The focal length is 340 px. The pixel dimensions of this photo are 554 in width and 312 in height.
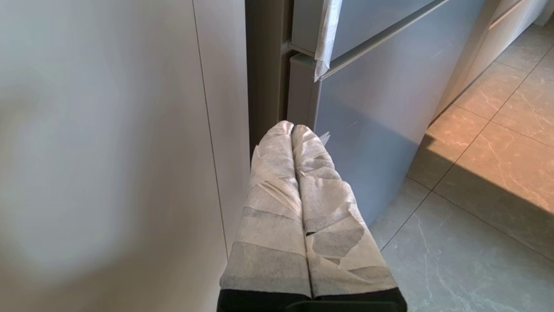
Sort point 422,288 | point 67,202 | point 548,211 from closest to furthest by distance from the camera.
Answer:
point 67,202 → point 422,288 → point 548,211

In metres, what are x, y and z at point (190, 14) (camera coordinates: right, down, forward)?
(-0.082, -0.131, 0.317)

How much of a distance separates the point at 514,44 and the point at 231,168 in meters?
2.266

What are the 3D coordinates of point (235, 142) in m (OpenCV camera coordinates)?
(-0.061, -0.019, 0.487)

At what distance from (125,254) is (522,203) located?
1.393 metres

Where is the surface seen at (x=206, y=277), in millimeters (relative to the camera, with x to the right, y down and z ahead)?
(-135, 229, 649)

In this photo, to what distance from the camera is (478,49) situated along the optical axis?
139.1 centimetres

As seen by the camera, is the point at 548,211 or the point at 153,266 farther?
the point at 548,211

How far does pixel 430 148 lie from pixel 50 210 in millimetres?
1443

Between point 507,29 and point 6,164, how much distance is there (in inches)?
77.49

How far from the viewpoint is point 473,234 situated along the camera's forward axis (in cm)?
120.3

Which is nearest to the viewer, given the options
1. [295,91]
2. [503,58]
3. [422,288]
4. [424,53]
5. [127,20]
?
[127,20]

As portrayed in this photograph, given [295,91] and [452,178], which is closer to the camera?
[295,91]

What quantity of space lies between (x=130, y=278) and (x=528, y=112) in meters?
1.867

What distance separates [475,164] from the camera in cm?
143.0

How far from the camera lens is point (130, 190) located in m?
0.379

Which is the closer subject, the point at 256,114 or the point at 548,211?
the point at 256,114

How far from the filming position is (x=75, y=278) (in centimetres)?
38.7

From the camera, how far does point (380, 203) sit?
1.077 meters

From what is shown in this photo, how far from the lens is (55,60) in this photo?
0.249 m

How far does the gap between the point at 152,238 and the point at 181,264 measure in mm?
116

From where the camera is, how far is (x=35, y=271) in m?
0.339

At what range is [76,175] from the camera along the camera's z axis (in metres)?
0.316
